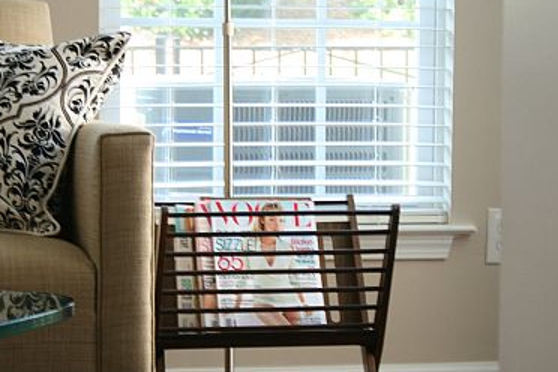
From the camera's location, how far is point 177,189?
16.2 ft

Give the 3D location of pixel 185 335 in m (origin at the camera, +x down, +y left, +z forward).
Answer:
(0.30, 0.19, 3.94)

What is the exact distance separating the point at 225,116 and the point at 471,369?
1049 mm

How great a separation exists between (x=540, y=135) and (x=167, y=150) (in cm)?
318

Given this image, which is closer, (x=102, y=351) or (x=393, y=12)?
(x=102, y=351)

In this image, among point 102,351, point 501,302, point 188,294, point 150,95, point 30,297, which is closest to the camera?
point 501,302

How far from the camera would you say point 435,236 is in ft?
16.3

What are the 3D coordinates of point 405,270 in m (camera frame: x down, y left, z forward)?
(0.22, -0.32, 4.97)

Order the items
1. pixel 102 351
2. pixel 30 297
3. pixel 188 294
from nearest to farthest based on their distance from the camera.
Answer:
pixel 30 297, pixel 102 351, pixel 188 294

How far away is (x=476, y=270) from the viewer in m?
5.02

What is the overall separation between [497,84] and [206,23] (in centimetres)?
76

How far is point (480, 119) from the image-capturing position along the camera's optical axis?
5.03m

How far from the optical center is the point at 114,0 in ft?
16.0

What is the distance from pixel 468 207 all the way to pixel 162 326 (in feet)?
4.08

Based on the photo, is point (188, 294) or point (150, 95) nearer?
point (188, 294)

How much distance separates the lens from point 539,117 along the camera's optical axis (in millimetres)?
1790

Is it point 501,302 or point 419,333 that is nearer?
point 501,302

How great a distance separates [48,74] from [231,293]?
61cm

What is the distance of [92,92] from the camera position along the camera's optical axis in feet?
12.5

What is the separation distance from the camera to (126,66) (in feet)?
16.2

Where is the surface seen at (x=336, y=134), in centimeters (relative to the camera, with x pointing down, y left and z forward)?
(-13, -15, 503)

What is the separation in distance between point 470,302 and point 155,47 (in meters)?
1.04

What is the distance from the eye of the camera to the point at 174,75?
4.94 meters
